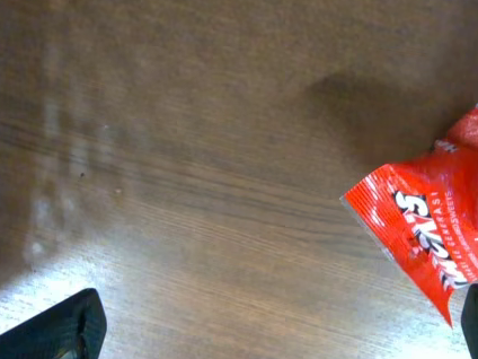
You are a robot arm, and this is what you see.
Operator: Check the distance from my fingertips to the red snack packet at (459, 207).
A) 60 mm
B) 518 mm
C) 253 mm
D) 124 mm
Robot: D
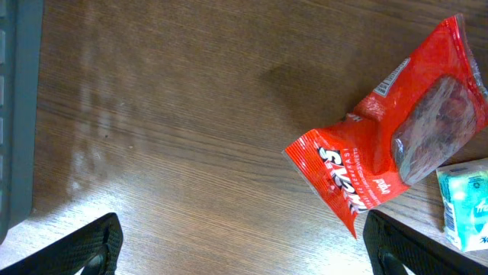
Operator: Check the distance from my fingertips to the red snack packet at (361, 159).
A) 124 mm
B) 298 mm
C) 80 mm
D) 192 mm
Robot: A
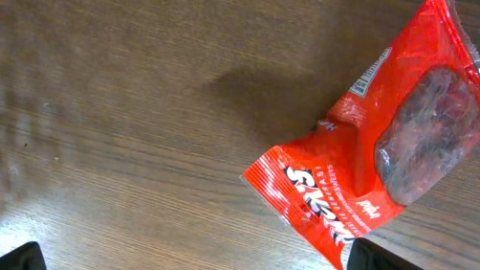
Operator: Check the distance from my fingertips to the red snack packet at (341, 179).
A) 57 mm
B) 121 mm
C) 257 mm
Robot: B
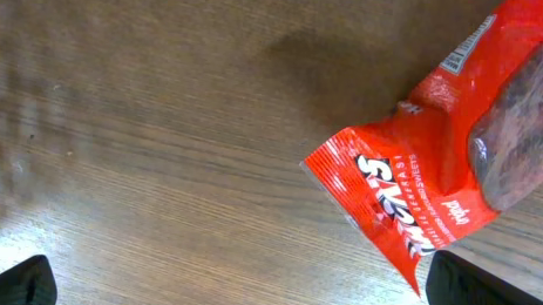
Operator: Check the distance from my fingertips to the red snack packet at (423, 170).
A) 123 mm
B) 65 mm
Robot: A
